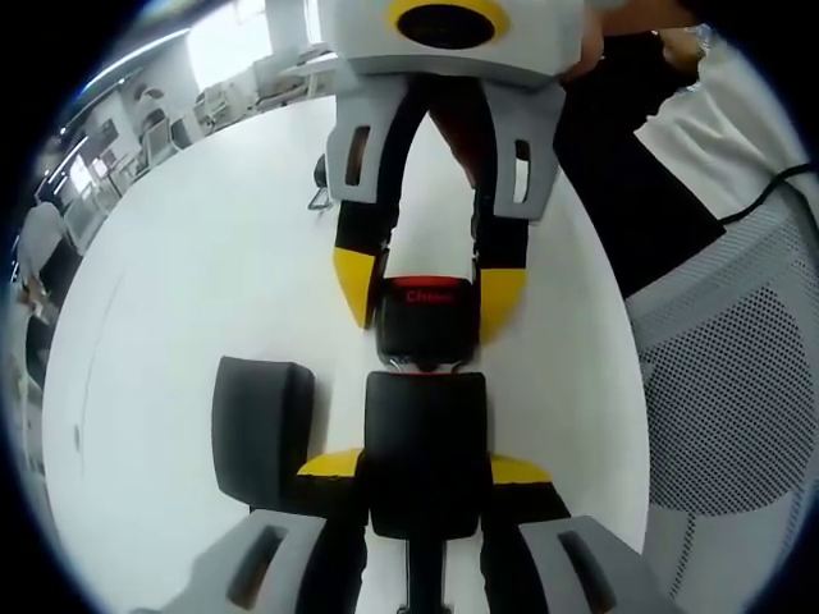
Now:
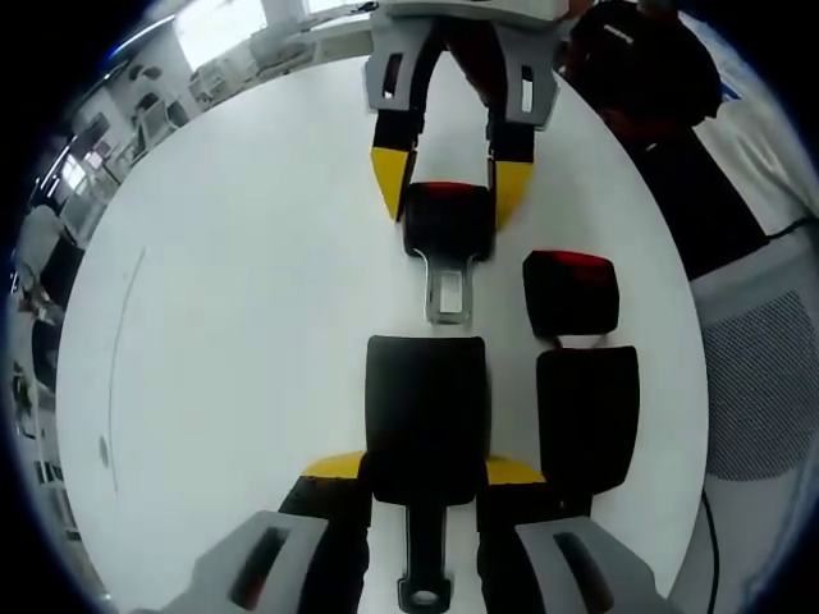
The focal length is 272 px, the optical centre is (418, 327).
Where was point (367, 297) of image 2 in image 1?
[246, 320]
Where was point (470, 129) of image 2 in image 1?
hidden
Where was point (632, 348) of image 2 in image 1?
[476, 375]
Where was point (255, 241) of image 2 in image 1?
[189, 271]
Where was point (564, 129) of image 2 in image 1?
hidden
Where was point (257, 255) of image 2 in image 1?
[188, 282]
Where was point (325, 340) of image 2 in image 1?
[213, 353]
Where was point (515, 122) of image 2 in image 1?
moved
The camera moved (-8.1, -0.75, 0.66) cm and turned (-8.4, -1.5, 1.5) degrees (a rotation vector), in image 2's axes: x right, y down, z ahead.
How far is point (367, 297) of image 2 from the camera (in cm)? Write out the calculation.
In image 1: (246, 320)
Lens distortion: too large to triangulate
Estimated depth ≈ 14.5 cm
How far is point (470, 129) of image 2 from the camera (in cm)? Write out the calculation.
In image 1: hidden, so can't triangulate
Estimated depth ≈ 19.1 cm
